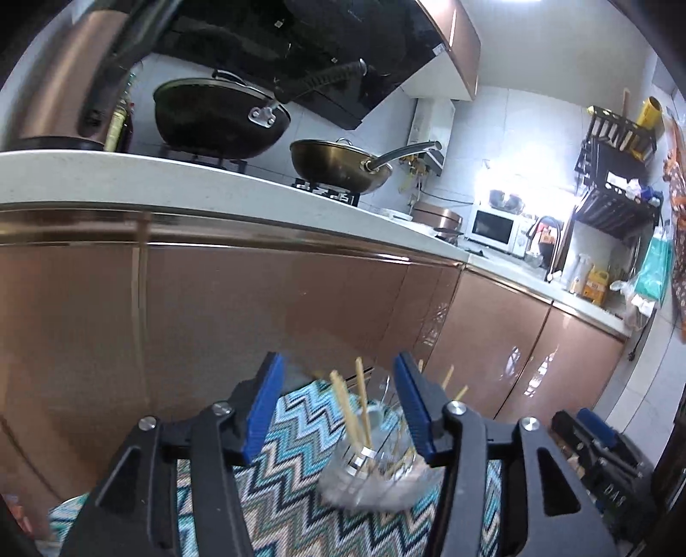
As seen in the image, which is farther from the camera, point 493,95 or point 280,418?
point 493,95

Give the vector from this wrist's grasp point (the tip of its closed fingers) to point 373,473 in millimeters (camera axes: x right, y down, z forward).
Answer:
(35, 152, 86)

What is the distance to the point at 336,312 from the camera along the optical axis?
47.4 centimetres

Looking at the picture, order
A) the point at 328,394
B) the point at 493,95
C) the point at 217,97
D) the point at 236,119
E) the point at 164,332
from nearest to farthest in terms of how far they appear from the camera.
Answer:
1. the point at 164,332
2. the point at 217,97
3. the point at 236,119
4. the point at 328,394
5. the point at 493,95

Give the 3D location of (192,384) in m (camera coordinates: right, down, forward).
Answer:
(-0.194, 0.127, 0.292)

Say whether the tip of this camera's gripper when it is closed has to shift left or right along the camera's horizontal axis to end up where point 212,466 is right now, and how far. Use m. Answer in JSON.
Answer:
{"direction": "left", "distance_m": 0.035}

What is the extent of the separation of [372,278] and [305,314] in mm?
173

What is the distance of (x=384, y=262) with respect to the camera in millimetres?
538

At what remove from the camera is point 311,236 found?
14.18 inches

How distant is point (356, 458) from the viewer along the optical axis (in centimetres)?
22.4

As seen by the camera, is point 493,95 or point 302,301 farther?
point 493,95

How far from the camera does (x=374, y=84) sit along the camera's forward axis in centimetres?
78.6

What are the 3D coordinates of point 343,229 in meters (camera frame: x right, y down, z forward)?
(0.006, -0.090, 0.394)

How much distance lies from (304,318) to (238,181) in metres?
0.238

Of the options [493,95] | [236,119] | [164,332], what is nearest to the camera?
[164,332]

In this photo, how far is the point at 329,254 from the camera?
403 millimetres

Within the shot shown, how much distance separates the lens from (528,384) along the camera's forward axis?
2.899 feet

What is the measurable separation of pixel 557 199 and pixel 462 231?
0.713 meters

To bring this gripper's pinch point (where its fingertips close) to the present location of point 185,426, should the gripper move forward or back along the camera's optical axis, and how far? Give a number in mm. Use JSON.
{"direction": "back", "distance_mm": 61}

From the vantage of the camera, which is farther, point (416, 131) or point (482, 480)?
point (416, 131)

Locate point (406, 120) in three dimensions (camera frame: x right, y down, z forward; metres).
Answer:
(0.400, -0.998, 1.298)

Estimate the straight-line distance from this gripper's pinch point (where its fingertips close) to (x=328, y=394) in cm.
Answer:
37.9

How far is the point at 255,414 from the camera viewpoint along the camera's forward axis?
80mm

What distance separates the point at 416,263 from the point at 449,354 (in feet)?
2.221

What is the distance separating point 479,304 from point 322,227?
948mm

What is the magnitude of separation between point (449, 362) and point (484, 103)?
5.875ft

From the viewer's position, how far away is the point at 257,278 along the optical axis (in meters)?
0.318
